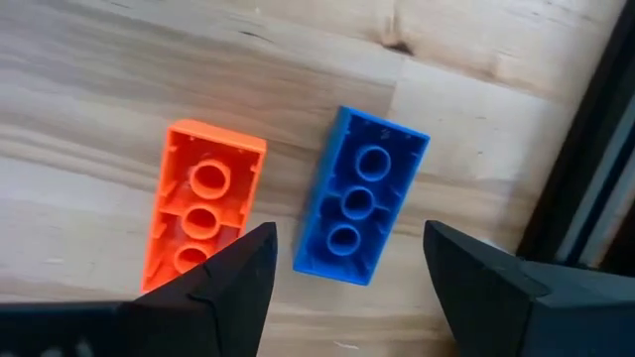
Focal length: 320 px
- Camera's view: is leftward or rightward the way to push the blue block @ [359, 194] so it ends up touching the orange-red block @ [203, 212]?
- leftward
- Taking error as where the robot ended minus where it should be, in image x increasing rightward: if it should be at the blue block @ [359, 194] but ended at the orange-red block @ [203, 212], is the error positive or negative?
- negative
